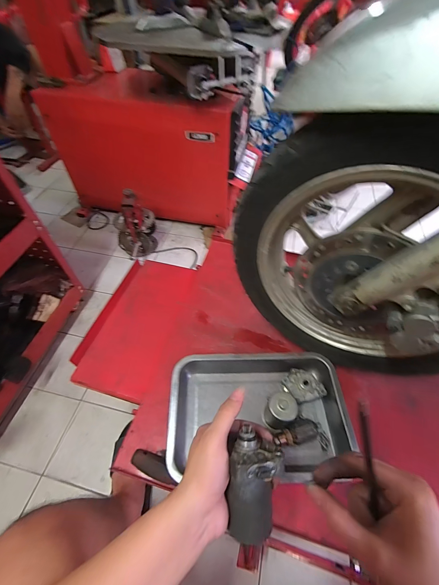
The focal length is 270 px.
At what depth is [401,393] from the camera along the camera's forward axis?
538 millimetres

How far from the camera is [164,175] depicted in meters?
1.260

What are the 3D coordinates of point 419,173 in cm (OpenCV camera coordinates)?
(21.7, -13.0, 29.4)

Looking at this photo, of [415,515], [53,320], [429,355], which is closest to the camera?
[415,515]

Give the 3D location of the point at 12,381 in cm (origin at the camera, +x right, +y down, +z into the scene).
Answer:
(-59.0, 25.4, 76.9)

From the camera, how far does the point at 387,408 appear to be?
0.531 meters

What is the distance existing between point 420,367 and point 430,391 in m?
0.150

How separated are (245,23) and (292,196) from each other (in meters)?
0.776

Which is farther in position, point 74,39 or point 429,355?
point 74,39

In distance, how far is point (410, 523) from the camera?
0.210m

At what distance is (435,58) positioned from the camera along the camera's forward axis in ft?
0.708

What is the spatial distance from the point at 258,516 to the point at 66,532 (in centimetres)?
21.0

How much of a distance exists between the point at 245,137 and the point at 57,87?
2.499ft

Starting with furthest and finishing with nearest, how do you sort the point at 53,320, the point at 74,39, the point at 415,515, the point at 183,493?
the point at 74,39 → the point at 53,320 → the point at 183,493 → the point at 415,515

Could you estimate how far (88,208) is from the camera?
4.524 feet

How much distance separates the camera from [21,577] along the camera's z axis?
0.815 feet

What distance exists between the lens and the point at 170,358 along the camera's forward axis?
576 mm

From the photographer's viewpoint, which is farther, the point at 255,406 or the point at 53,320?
the point at 53,320

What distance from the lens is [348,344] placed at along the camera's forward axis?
0.503 metres

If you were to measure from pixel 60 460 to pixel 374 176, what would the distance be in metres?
0.974

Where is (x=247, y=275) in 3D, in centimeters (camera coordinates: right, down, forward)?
(5.3, -3.2, 52.0)

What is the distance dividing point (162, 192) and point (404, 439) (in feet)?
4.096

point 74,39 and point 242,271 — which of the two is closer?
point 242,271
